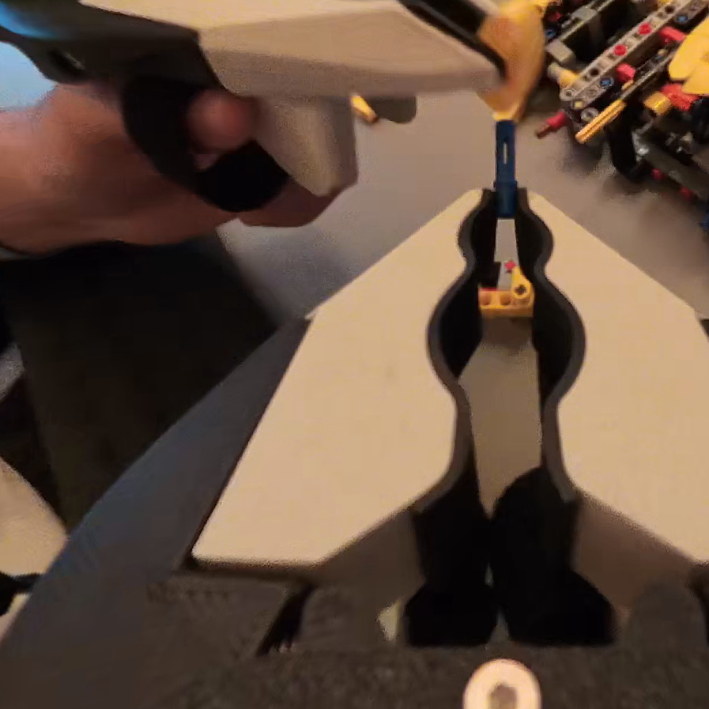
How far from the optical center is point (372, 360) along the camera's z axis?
9.1 centimetres

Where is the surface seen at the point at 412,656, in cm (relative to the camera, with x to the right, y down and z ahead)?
(0.6, 2.4, 5.7)

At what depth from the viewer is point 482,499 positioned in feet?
0.753

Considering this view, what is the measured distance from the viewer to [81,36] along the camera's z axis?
0.152 metres

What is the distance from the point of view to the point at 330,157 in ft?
0.553

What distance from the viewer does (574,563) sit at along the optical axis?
0.074 metres

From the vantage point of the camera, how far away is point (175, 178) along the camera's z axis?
0.613 feet

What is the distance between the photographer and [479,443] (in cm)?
23.8

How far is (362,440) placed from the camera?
8.1 centimetres

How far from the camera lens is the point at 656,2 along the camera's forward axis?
0.840 feet

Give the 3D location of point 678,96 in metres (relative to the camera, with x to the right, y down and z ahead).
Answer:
(0.126, -0.101, 0.217)

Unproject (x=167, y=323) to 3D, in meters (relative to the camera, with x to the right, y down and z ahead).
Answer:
(-0.074, -0.017, 0.300)
